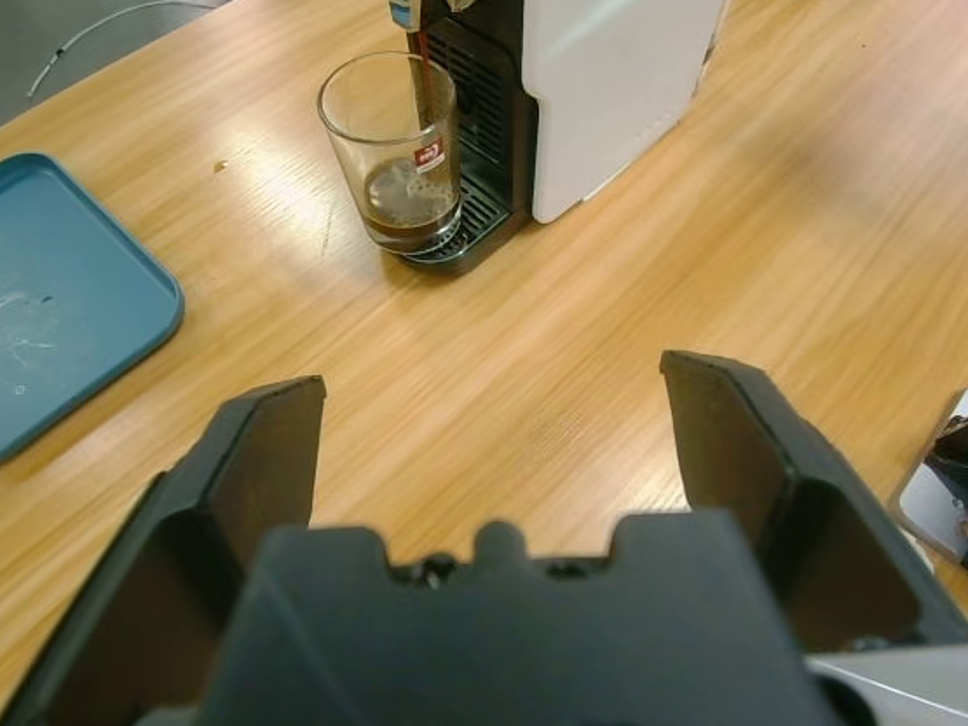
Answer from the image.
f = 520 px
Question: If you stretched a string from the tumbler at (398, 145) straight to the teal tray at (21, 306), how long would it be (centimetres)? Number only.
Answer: 29.0

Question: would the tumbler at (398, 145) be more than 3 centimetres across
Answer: yes

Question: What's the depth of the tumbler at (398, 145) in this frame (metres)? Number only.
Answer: 0.257

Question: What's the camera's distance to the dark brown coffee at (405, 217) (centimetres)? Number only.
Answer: 30.3

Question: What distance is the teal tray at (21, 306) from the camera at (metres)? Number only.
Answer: 0.344

